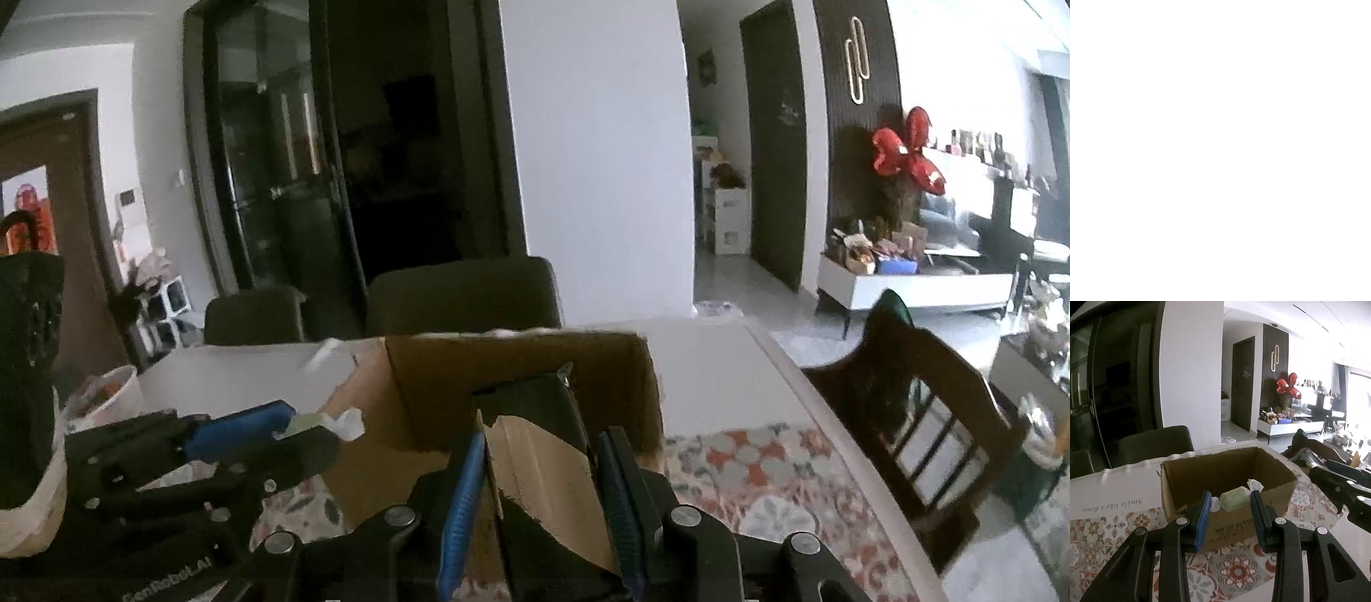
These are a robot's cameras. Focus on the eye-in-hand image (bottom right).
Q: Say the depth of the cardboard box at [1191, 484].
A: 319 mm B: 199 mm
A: A
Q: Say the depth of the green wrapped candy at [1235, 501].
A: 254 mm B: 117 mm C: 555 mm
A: B
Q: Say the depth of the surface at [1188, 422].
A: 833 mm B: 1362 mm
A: B
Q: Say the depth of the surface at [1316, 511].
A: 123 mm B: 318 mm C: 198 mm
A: B
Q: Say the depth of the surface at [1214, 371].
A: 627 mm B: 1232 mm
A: B
